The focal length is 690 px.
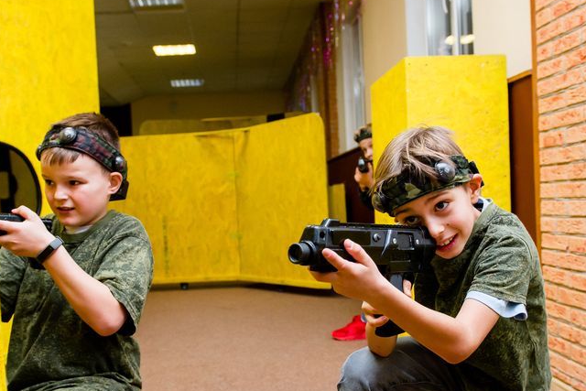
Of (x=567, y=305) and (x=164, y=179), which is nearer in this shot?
(x=567, y=305)

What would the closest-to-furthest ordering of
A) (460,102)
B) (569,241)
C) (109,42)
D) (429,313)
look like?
1. (429,313)
2. (569,241)
3. (460,102)
4. (109,42)

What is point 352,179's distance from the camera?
6145 mm

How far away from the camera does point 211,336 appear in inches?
159

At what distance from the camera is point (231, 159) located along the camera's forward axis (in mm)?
6215

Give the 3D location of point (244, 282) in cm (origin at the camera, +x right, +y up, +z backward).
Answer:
(-45, -80, -635)

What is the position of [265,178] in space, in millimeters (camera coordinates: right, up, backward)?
(-227, 140, -5825)

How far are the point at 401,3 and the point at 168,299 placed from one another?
2.90m

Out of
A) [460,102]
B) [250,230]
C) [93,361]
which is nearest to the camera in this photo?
[93,361]

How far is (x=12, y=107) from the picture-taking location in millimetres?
2991

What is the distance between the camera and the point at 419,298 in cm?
158

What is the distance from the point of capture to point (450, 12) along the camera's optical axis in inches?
172

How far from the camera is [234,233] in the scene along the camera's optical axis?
625 centimetres

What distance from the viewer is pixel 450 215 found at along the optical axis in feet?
4.59

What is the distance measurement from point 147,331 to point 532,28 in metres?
2.84

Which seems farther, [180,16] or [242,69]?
[242,69]

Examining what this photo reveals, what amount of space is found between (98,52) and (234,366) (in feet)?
26.1

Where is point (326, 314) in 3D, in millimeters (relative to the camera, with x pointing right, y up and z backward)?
(221, -790, -4551)

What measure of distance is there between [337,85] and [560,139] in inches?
208

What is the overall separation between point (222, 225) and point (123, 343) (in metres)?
4.65

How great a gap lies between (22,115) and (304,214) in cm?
269

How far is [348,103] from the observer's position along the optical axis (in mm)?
7311
